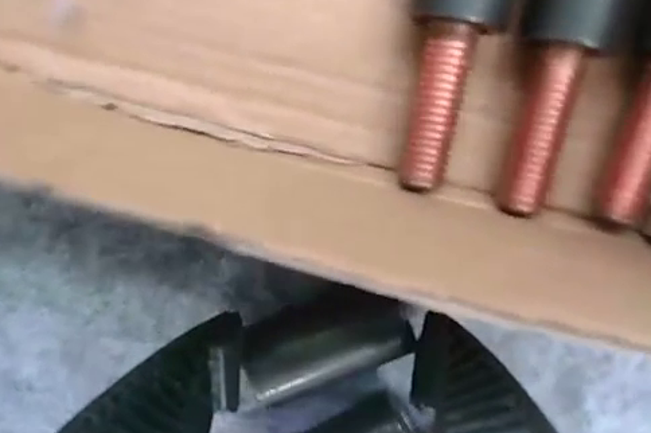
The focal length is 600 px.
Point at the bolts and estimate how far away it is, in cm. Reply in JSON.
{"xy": [541, 144], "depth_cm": 11.9}
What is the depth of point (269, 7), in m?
0.124
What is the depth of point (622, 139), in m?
0.121
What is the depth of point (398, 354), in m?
0.131
